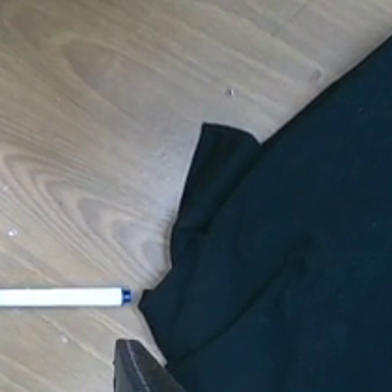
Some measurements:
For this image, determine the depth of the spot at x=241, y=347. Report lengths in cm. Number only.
37.6

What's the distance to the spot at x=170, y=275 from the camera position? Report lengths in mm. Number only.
381

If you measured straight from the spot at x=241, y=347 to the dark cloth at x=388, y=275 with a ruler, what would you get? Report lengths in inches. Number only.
3.3

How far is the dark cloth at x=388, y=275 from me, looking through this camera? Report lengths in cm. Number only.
39.4

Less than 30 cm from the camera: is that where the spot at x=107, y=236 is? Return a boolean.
false

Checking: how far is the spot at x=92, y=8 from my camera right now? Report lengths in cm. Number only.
40.6

